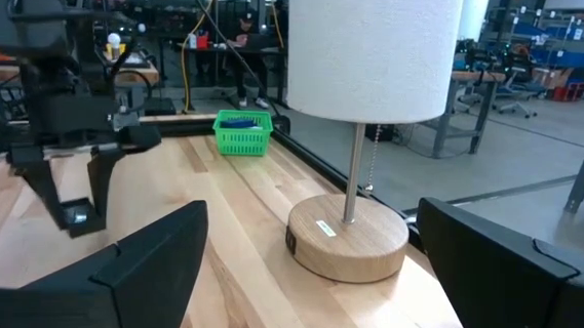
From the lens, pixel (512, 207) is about 2.4 m away.
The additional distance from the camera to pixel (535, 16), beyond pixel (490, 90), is 1.4 m.
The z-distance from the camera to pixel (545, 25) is 4.7 m.
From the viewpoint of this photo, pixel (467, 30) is 3.0 m away.
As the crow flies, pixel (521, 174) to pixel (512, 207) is 0.8 m.
